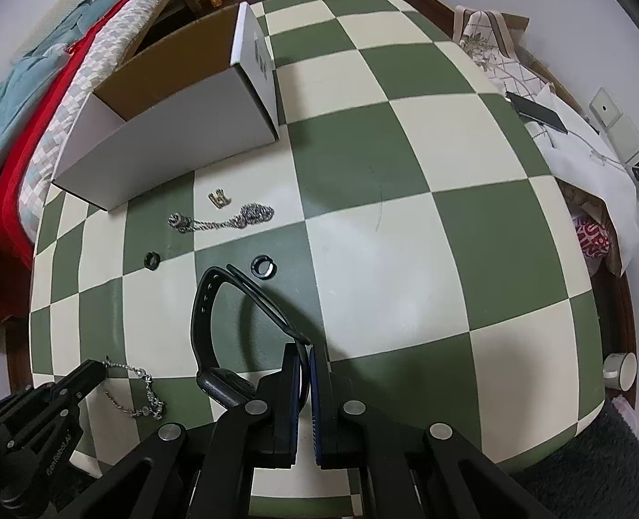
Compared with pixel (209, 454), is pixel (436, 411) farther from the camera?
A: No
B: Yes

B: Yes

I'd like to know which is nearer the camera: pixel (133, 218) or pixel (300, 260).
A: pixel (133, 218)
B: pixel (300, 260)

B: pixel (300, 260)

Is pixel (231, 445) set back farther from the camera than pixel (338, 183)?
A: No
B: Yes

A: No

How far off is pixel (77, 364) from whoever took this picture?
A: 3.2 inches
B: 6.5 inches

B: 6.5 inches

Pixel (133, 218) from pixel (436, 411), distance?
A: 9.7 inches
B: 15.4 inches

A: 9.7 inches

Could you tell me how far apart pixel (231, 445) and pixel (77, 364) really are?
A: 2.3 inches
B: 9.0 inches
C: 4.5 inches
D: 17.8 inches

B: 9.0 inches

